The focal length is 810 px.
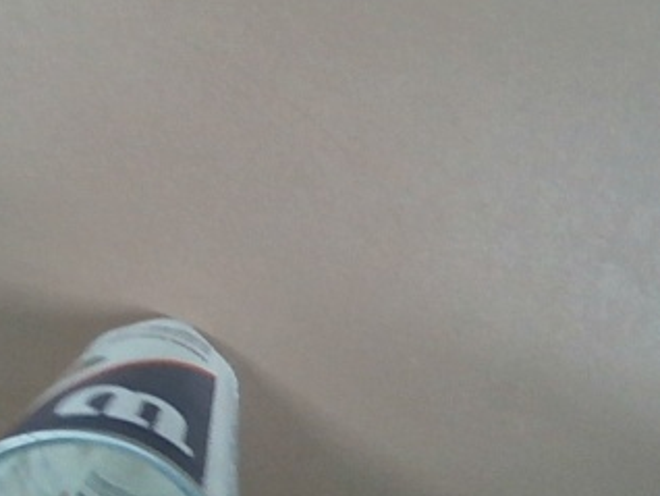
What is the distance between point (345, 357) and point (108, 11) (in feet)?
0.65

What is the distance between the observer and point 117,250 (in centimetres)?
37.2

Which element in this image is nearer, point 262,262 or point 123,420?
point 123,420

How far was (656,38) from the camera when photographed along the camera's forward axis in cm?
39.6

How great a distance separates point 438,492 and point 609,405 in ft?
0.30

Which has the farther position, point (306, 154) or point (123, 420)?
point (306, 154)

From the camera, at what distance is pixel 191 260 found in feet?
1.23

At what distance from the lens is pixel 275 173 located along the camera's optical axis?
1.243 ft

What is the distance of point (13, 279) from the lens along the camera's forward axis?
0.37 meters

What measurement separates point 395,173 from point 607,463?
6.85 inches

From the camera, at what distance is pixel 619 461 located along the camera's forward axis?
1.327 ft

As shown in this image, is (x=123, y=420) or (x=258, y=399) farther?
(x=258, y=399)

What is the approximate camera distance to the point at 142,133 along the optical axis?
37.1cm

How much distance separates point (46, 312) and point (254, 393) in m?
0.11

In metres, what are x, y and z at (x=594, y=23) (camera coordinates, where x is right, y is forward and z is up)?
(0.122, 0.392, 0.104)

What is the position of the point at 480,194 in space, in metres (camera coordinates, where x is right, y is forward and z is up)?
(0.070, 0.390, 0.025)

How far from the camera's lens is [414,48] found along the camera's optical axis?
383 mm

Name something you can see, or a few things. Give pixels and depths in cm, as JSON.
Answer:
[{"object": "can", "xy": [148, 420], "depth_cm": 21.1}]
